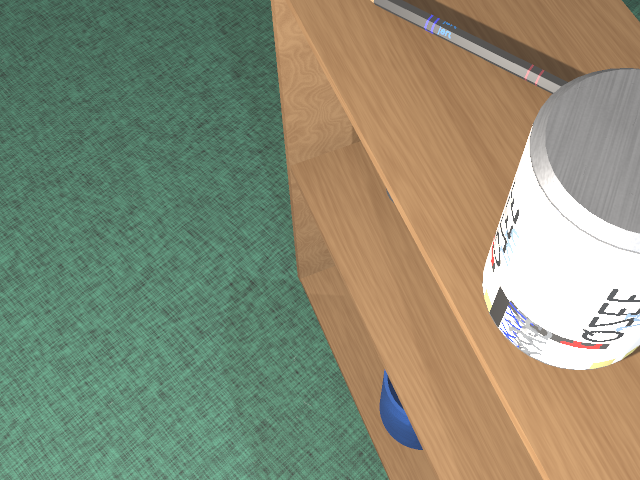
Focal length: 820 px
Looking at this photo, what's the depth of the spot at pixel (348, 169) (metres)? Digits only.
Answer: 0.632
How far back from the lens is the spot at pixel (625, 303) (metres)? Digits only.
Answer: 0.280
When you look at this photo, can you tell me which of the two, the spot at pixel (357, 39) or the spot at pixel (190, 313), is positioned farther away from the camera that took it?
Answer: spot at pixel (190, 313)
